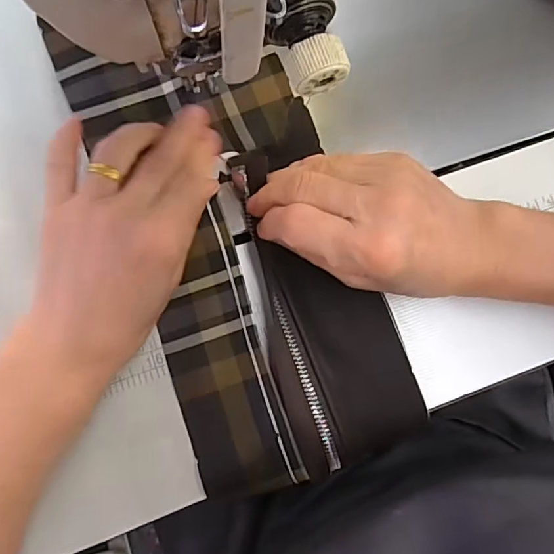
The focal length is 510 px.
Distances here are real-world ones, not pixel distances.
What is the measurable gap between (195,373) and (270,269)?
68 mm

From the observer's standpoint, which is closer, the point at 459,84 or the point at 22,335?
the point at 22,335

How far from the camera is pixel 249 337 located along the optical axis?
26.8cm

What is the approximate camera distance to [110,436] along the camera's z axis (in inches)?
10.63

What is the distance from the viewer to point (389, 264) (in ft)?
0.695

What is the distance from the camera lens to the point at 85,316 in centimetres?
22.6

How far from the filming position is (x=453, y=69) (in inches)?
21.13

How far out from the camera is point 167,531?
17.95 inches

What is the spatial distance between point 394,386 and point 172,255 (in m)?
0.138

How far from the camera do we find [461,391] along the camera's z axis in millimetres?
279

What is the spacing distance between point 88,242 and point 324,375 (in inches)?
5.39

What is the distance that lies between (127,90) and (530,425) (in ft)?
1.322

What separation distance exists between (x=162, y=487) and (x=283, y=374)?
0.085m

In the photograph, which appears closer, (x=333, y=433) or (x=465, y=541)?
(x=465, y=541)

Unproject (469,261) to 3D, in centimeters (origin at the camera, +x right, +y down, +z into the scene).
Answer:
(9.2, -0.8, 24.0)

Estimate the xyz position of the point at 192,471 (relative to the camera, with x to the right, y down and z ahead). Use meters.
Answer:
(-0.043, 0.100, 0.268)

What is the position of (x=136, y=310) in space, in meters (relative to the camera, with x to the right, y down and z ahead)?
(-0.064, 0.015, 0.232)

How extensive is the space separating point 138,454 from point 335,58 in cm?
21.7

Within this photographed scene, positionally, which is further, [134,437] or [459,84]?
[459,84]

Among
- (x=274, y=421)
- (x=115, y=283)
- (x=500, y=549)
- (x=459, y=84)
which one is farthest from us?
(x=459, y=84)

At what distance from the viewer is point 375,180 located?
0.737 feet

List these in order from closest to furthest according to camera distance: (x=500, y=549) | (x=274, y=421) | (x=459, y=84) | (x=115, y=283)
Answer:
1. (x=500, y=549)
2. (x=115, y=283)
3. (x=274, y=421)
4. (x=459, y=84)

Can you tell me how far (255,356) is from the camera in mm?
267
